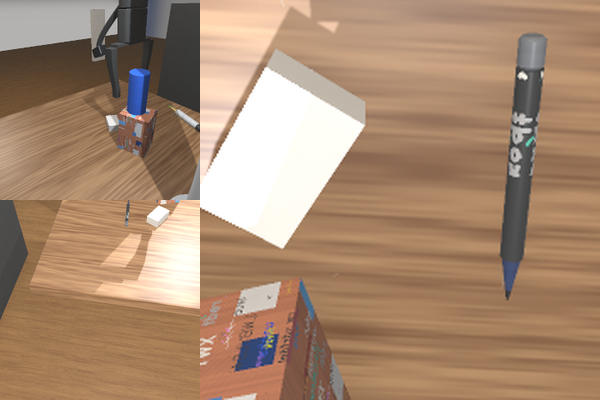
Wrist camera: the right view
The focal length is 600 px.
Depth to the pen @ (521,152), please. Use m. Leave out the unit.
0.182
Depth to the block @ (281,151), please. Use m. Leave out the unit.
0.166
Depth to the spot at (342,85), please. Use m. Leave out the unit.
0.177
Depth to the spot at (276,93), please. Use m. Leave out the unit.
0.158
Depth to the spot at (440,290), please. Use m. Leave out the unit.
0.215
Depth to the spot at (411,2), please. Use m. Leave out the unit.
0.166
